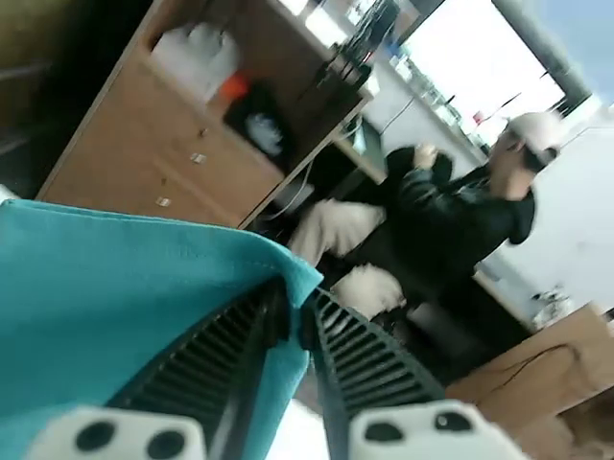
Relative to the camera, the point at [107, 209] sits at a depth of 53.0 inches.
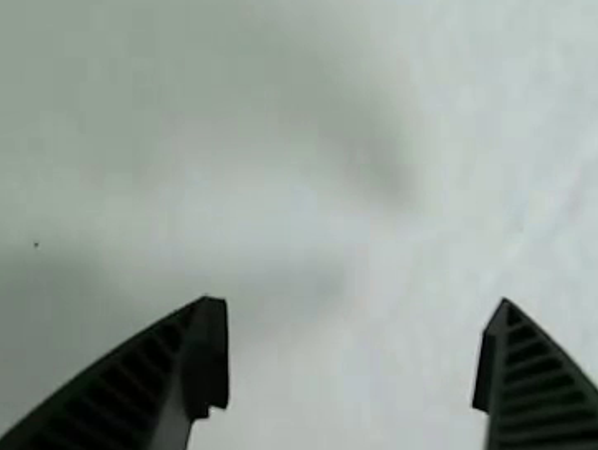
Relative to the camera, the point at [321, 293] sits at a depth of 6.1 inches.
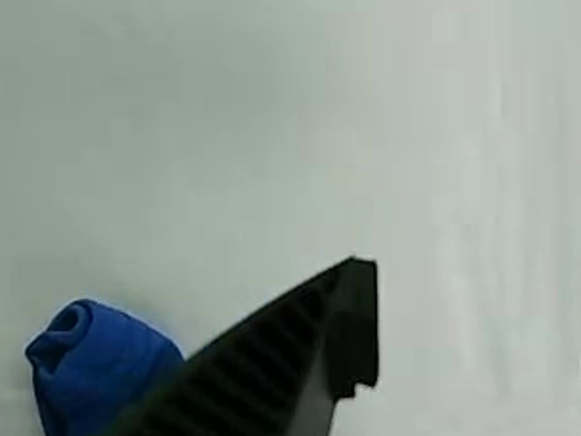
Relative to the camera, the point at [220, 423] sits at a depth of 3.9 inches.
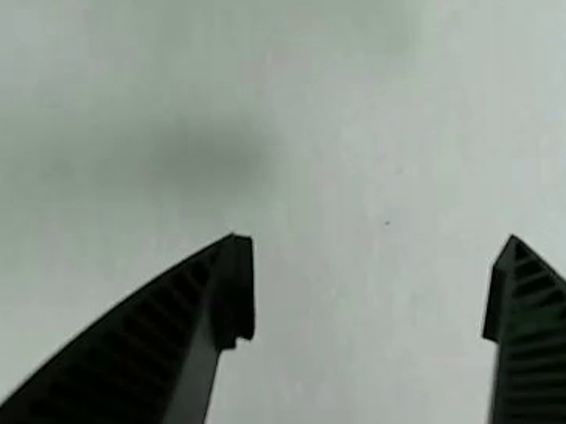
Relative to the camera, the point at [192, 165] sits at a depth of 7.1 inches.
